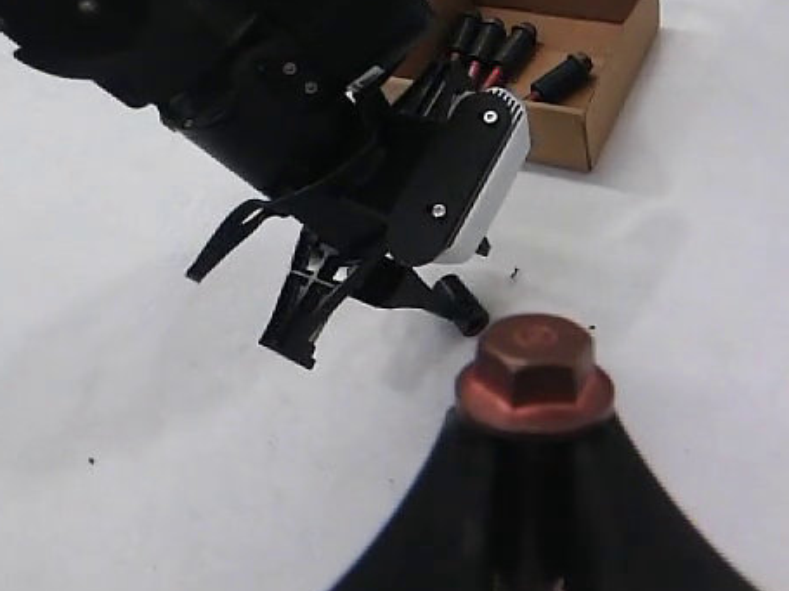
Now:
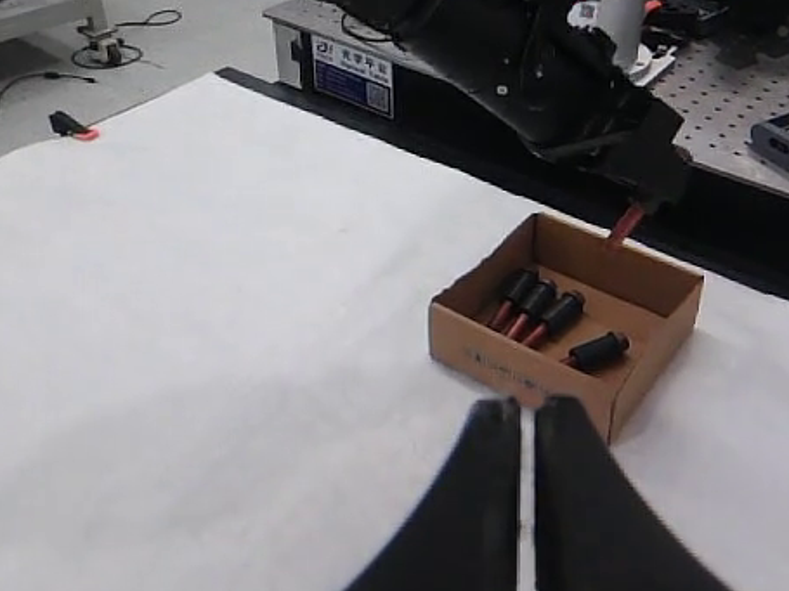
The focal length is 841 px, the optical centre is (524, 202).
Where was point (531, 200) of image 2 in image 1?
out of view
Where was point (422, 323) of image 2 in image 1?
hidden
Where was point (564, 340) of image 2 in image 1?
[523, 77]
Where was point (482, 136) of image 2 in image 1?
out of view
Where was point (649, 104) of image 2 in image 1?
moved
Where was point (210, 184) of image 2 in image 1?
hidden
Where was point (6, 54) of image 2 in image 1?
out of view
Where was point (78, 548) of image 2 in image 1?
[83, 405]
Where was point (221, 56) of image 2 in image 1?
out of view
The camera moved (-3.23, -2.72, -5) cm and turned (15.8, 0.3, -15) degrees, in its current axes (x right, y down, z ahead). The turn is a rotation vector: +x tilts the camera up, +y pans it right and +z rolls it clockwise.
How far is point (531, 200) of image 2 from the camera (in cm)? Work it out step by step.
In image 1: out of view, so can't triangulate
Depth ~ 80.2 cm
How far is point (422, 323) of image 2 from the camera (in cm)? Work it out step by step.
In image 1: hidden, so can't triangulate
Depth ~ 64.0 cm
